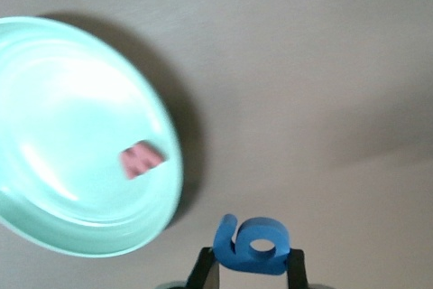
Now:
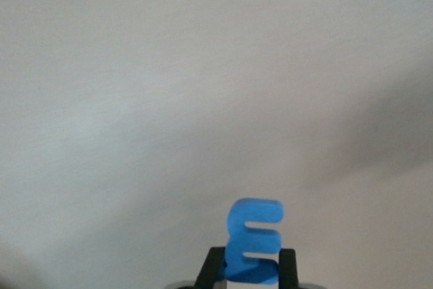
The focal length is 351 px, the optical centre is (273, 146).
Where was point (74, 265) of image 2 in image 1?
[278, 41]
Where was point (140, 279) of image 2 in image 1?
[355, 66]
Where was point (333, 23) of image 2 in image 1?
out of view
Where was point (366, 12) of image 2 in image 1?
out of view
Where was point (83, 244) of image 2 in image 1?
[298, 13]
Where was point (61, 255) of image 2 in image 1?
[266, 26]
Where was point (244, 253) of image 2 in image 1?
moved
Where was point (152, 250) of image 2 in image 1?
[384, 27]
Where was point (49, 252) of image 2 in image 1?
[251, 22]
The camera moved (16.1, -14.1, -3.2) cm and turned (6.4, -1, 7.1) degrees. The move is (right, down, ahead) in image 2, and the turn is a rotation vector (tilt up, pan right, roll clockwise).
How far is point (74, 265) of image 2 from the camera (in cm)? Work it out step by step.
Same point in image 1: (278, 41)
Lens distortion: small
Without the rotation = (278, 41) rotated by (-6.4, 1, -7.1) degrees = (274, 82)
Disparity in x = 274 - 74 = 200 px
Pixels from centre = 274 - 273 = 1 px
Depth = (focal length × move right - pixels from centre × move ahead) / disparity = (351 × 16.1 - 1 × (-3.2)) / 200 = (5651.1 - (-3.2)) / 200 = 5654.3 / 200 = 28.3 cm
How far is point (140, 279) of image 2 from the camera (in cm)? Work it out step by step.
Same point in image 1: (355, 66)
Lens distortion: small
Without the rotation = (355, 66) rotated by (-6.4, 1, -7.1) degrees = (352, 96)
Disparity in x = 352 - 140 = 212 px
Pixels from centre = 352 - 273 = 79 px
Depth = (focal length × move right - pixels from centre × move ahead) / disparity = (351 × 16.1 - 79 × (-3.2)) / 212 = (5651.1 - (-252.8)) / 212 = 5903.9 / 212 = 27.8 cm
